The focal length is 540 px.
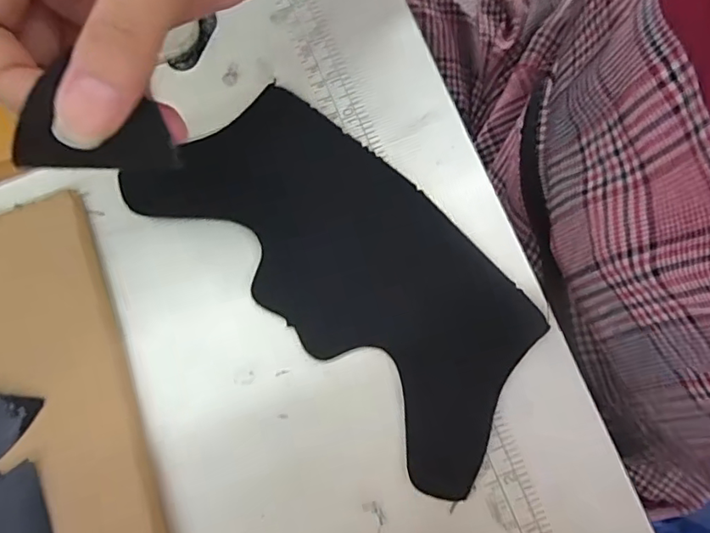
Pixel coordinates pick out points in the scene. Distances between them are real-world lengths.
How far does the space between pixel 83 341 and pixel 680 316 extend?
11.06 inches

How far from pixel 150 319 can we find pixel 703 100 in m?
0.26

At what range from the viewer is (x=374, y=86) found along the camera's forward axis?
0.30 m

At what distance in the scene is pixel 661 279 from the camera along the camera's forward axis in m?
0.24

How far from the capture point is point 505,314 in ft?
0.89

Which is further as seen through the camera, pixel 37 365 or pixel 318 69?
pixel 318 69

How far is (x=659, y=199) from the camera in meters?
0.24

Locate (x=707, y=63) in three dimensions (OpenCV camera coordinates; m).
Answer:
(0.132, -0.076, 0.201)

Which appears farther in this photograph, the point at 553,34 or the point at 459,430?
the point at 553,34

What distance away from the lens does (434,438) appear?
10.31 inches

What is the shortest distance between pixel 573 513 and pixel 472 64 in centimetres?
32.6

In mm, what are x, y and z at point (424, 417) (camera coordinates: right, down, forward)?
(34, 74, 265)

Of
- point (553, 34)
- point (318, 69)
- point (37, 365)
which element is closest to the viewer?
point (37, 365)

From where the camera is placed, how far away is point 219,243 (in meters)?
0.28

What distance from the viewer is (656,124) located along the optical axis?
235 millimetres

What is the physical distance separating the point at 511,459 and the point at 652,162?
0.15 metres

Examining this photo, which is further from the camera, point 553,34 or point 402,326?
point 553,34

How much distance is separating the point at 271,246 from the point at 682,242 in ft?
0.62

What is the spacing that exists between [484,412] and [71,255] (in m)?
0.22

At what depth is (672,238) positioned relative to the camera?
9.25 inches

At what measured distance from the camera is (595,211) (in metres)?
0.27

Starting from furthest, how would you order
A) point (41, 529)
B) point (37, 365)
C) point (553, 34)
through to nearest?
1. point (553, 34)
2. point (37, 365)
3. point (41, 529)

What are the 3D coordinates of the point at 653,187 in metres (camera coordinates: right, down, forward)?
(0.137, -0.036, 0.247)
